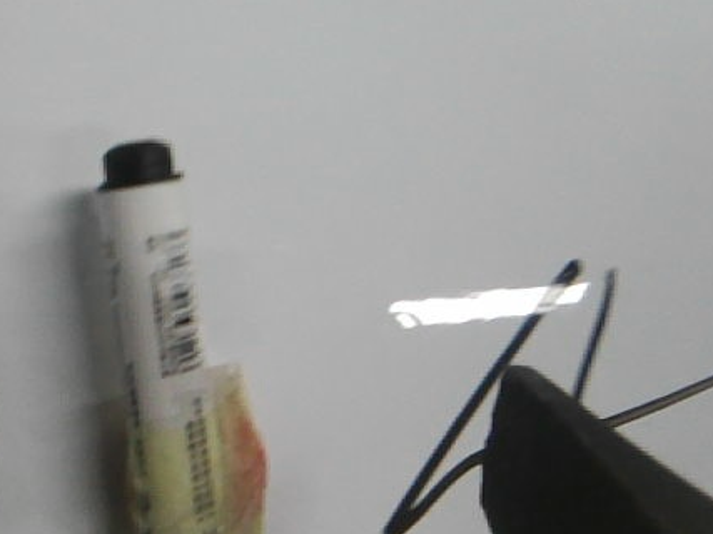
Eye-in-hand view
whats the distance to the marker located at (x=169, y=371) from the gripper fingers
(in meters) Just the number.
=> 0.037
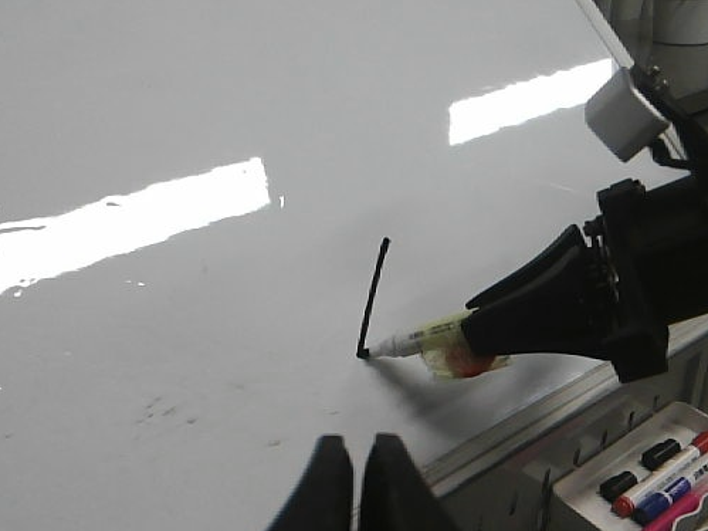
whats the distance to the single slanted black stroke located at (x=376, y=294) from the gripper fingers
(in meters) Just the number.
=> 0.305
